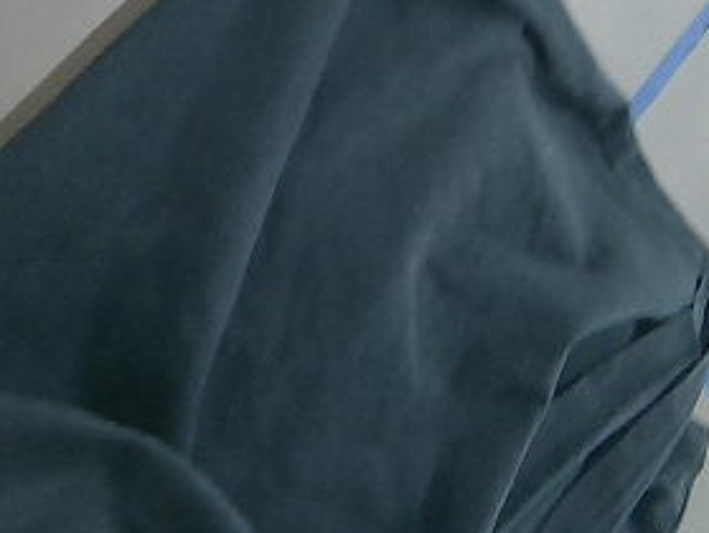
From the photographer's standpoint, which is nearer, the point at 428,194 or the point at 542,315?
the point at 428,194

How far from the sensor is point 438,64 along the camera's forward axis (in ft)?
1.260

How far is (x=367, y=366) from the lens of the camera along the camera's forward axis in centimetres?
39.0

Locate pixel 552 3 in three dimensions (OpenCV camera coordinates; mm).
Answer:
(67, -89, 400)

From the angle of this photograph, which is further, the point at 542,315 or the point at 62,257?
the point at 542,315

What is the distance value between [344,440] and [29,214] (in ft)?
0.441

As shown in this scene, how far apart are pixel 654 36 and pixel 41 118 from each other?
0.283 metres

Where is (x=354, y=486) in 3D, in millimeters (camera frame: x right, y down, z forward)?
(0, 72, 397)

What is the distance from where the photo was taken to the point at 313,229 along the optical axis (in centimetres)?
36.9

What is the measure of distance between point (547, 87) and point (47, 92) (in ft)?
0.611

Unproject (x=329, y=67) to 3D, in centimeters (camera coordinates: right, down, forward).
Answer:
(-0.8, -6.2, 36.1)

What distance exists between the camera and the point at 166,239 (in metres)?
0.330

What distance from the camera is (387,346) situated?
39.4cm

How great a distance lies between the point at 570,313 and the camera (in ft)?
1.427

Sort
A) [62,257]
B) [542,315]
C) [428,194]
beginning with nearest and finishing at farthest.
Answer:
[62,257], [428,194], [542,315]

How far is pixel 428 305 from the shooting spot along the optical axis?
15.95 inches

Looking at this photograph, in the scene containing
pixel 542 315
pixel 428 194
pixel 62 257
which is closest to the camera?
pixel 62 257

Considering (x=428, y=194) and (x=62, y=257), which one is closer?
(x=62, y=257)

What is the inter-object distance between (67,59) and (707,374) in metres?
0.319

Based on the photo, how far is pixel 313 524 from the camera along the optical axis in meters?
0.389

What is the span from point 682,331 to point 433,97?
0.591ft

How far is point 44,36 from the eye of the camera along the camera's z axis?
31.6 centimetres

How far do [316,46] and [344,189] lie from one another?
2.00 inches
